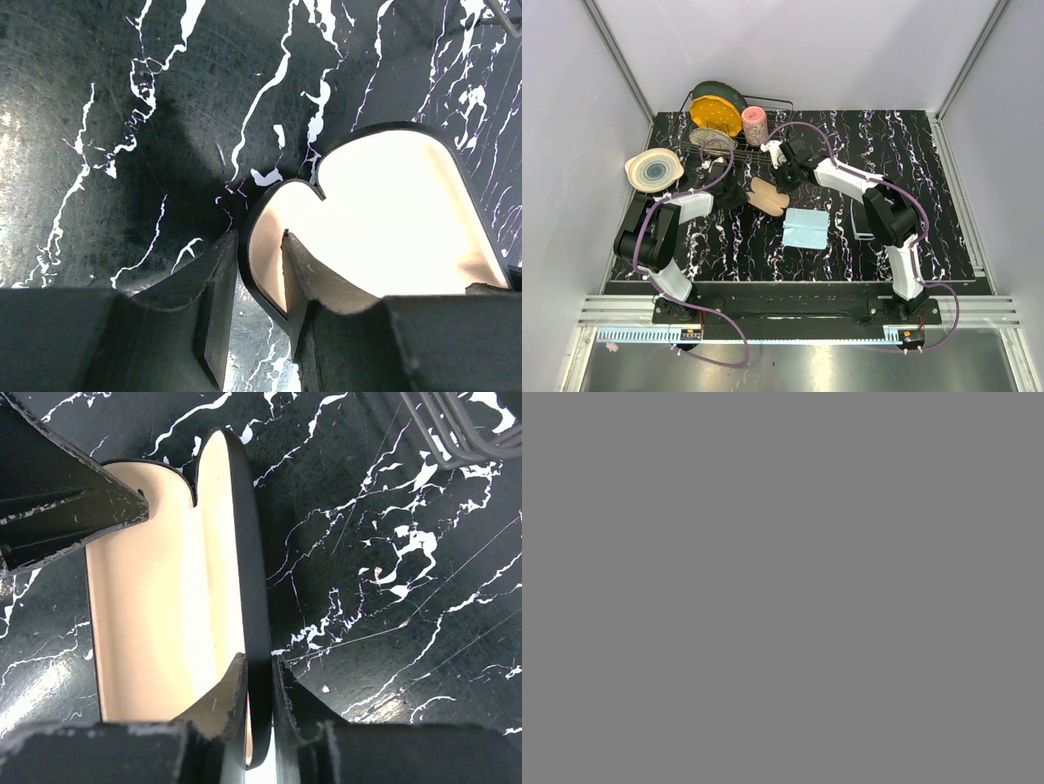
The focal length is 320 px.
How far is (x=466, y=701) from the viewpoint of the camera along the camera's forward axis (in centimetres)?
3.3

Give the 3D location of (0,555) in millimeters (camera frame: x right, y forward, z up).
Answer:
(-106, 127, 14)

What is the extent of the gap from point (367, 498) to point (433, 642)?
0.093 m

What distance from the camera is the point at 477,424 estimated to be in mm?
164

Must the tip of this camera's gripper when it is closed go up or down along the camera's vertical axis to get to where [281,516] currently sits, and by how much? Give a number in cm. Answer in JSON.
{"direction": "up", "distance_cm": 6.3}

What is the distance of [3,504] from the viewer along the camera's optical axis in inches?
4.93

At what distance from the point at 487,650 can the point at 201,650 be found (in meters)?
0.167

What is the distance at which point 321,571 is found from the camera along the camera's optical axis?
0.620 ft

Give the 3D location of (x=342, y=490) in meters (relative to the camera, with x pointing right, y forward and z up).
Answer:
(0.044, 0.179, 0.057)

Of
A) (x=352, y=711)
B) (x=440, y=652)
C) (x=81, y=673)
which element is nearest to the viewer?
(x=352, y=711)

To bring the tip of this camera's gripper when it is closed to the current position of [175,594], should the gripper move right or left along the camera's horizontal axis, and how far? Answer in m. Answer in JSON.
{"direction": "left", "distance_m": 0.051}

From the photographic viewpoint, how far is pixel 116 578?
18.2 centimetres

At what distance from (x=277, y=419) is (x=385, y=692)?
0.173 m

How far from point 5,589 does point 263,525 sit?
0.612 ft

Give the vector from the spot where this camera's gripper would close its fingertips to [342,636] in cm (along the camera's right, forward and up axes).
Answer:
(5.0, 4.5, -0.8)

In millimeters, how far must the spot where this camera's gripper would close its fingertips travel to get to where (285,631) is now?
52

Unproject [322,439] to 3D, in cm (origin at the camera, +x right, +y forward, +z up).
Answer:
(3.2, 17.5, 8.4)

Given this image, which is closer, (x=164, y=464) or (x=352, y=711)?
(x=352, y=711)

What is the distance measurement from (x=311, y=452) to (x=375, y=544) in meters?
0.063

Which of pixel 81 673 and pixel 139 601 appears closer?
pixel 139 601

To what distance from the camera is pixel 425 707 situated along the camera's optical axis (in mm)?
33

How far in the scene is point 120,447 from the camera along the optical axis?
191mm

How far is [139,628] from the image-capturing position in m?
0.184

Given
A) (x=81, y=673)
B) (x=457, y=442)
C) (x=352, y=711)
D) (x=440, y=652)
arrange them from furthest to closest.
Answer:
(x=81, y=673), (x=440, y=652), (x=457, y=442), (x=352, y=711)

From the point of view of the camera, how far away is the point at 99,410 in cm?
18.8

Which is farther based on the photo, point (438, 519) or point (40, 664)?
point (40, 664)

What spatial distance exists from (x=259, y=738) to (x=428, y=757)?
0.308ft
